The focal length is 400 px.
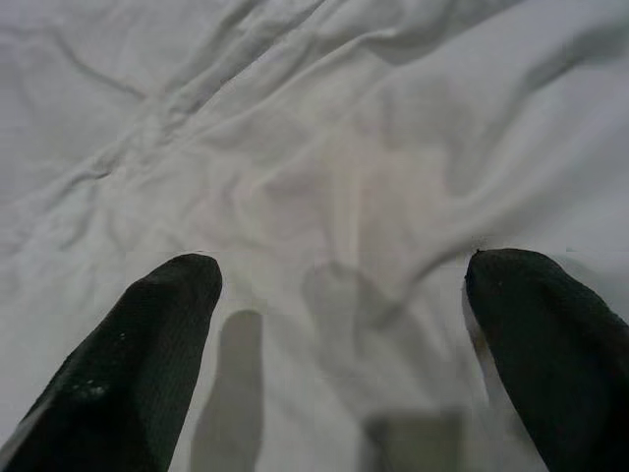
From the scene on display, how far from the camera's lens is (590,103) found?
0.353ft

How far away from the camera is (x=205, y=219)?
161 mm

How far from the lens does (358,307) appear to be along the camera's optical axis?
0.122 metres

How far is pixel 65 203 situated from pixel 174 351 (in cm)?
18.1

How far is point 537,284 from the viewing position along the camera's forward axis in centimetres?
7.6

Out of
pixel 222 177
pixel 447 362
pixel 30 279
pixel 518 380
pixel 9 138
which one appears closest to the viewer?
pixel 518 380

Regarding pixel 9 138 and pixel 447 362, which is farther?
pixel 9 138

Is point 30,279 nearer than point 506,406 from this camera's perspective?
No

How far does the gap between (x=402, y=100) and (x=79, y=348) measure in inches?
4.49

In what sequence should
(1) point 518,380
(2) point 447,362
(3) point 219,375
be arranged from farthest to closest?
(3) point 219,375 > (2) point 447,362 > (1) point 518,380

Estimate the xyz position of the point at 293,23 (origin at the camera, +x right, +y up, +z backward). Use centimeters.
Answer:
(-1.0, 8.7, -16.4)

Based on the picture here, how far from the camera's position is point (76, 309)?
0.589 feet

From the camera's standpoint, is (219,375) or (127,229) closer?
(219,375)

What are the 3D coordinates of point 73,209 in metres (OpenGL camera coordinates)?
(-0.127, 0.013, -0.207)

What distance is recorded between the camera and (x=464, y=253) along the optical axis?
112 mm

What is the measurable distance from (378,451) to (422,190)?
0.075 metres

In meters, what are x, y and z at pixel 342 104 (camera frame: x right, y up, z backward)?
(0.009, 0.047, -0.144)

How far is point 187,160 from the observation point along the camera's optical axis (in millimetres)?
179

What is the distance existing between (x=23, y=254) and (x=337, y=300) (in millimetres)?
181

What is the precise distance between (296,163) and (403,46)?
2.14 inches

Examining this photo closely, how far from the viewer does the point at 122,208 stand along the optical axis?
190 mm

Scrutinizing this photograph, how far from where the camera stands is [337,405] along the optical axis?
116mm

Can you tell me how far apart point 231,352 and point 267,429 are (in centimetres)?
2.7
